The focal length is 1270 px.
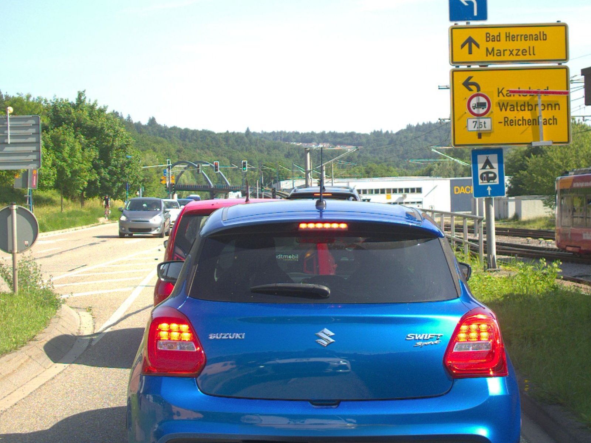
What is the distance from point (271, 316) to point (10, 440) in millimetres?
3251

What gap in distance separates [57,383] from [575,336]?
461 centimetres

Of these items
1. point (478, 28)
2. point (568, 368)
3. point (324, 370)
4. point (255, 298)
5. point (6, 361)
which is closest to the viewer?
point (324, 370)

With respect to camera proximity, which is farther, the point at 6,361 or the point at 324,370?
the point at 6,361

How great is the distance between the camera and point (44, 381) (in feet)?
33.9

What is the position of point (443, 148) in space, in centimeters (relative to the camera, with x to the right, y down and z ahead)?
(225, -110, 1930)

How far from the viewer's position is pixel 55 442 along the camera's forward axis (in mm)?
7803

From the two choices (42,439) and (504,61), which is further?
(504,61)

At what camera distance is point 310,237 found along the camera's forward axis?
18.3ft

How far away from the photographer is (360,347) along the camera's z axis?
526 centimetres

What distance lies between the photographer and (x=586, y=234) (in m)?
50.5

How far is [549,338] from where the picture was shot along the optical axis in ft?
37.0

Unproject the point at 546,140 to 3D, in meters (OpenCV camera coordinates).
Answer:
(3.78, -1.22, 19.18)

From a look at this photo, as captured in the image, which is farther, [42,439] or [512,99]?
[512,99]

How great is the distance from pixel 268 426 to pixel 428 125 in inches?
572

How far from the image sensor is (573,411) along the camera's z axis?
8.23 metres

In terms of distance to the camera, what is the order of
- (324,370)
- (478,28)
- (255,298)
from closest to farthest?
(324,370) → (255,298) → (478,28)

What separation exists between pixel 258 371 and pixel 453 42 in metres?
14.6

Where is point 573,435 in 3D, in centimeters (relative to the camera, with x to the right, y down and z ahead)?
(167, 127, 762)

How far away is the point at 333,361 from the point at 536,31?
48.4 ft

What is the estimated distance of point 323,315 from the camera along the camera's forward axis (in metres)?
5.27

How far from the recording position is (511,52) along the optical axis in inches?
755

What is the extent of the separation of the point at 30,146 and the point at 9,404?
171 feet
